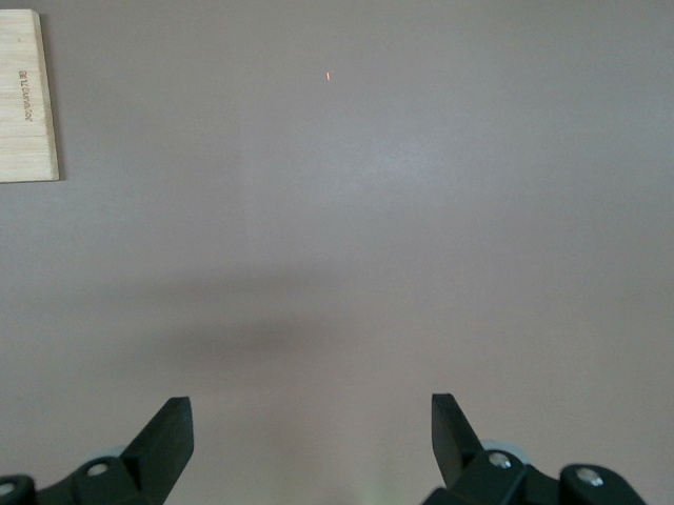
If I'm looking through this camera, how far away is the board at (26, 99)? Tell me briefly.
About 59.3 cm from the camera.
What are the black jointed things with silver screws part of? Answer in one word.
Gripper
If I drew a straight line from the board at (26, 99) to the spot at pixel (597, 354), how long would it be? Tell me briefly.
Around 98.2 cm.
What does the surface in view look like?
Smooth, plain and greyish
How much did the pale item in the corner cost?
Can't tell from the photo
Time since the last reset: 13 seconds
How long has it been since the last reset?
13 seconds
